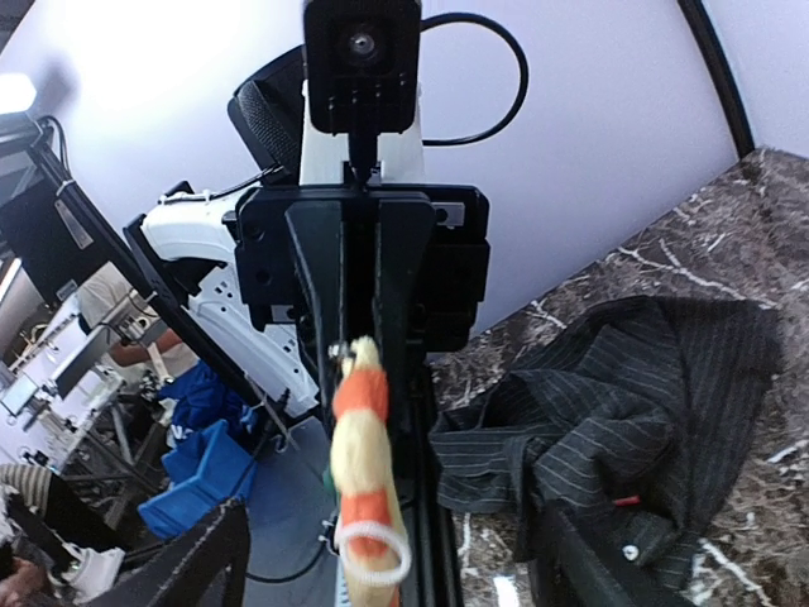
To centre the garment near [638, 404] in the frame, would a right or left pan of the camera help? Right
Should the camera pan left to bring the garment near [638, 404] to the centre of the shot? No
